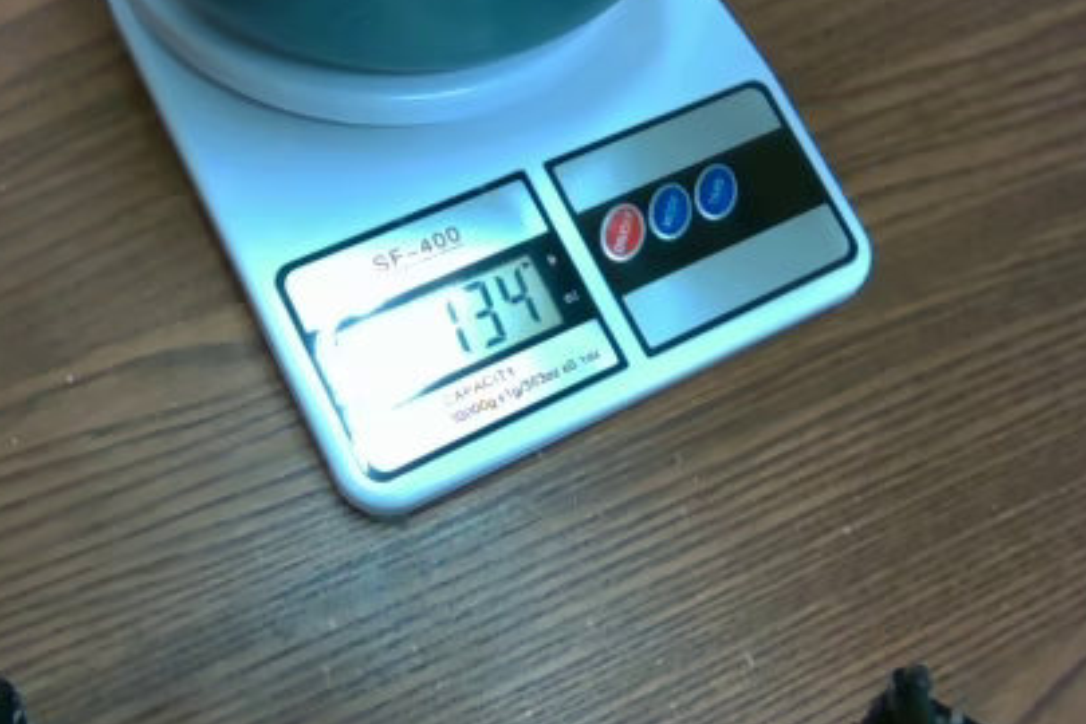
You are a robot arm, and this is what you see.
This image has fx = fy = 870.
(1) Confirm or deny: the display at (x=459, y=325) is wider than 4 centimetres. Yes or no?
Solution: no
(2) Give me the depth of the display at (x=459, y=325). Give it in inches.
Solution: It's 8 inches away.
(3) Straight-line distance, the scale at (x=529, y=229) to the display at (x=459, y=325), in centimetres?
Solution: I'd say 3 centimetres.
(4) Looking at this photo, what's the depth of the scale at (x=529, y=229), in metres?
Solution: That's 0.21 metres.
